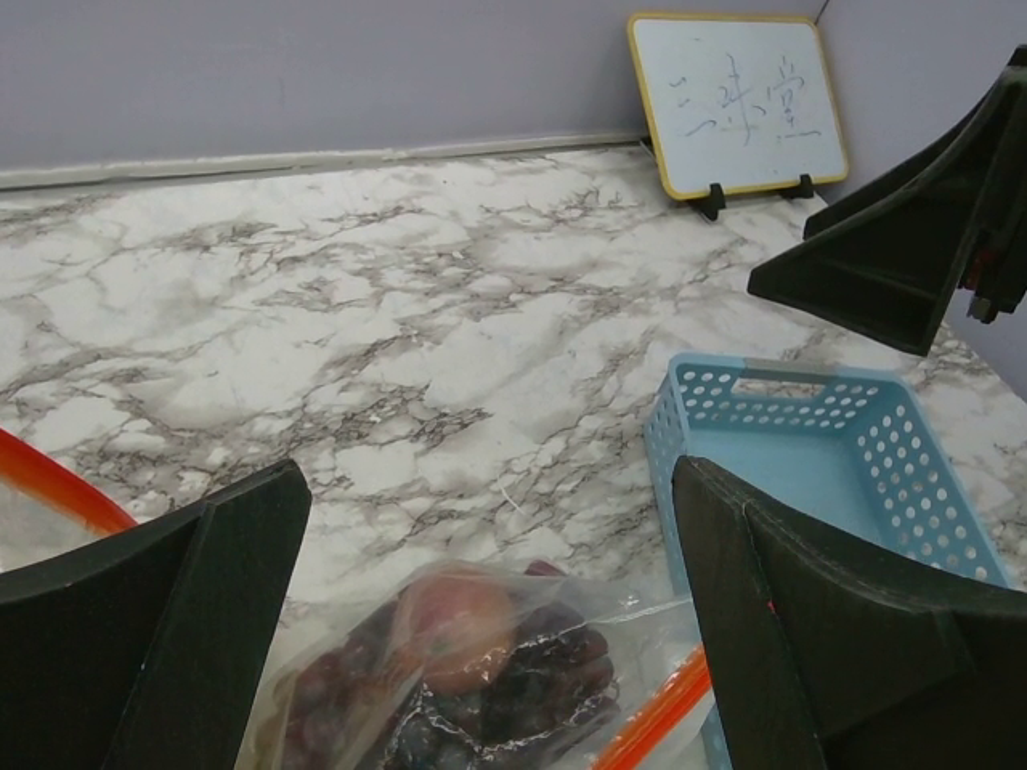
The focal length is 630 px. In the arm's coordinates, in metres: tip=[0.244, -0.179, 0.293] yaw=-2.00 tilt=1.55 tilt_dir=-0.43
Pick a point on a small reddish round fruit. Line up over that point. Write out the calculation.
Small reddish round fruit: pixel (442, 616)
Where the gripper would land: (437, 640)
Offset right in the image ≈ 0.002 m
Offset up in the image ≈ 0.014 m
Image right, in the arm's axes = (cos(yaw), sin(yaw)) = (cos(-2.00), sin(-2.00)) = (-0.416, -0.909)
Image up, in the arm's axes = (-sin(yaw), cos(yaw)) = (0.909, -0.416)
Move = offset right * image right + offset up * image up = 0.002 * (-0.416, -0.909) + 0.014 * (0.909, -0.416) = (0.012, -0.008) m
Target = tip + move = (0.244, -0.179) + (0.012, -0.008) = (0.256, -0.187) m
Distance to move = sqrt(0.012^2 + (-0.008)^2) = 0.014 m
Lined up before moving (within 0.02 m)? 0.014 < 0.02, so yes
